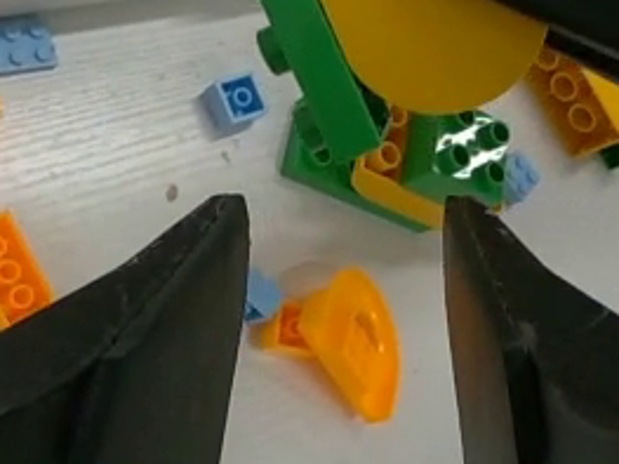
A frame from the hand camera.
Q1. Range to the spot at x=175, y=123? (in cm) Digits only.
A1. 31.3

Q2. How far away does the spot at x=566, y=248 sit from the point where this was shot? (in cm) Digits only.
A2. 39.5

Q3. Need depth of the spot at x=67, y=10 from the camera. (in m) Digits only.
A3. 0.302

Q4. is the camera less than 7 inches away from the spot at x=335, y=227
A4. no

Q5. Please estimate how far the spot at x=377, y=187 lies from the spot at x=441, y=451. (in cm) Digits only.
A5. 9.7

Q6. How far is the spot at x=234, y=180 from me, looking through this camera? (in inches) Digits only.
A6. 12.6

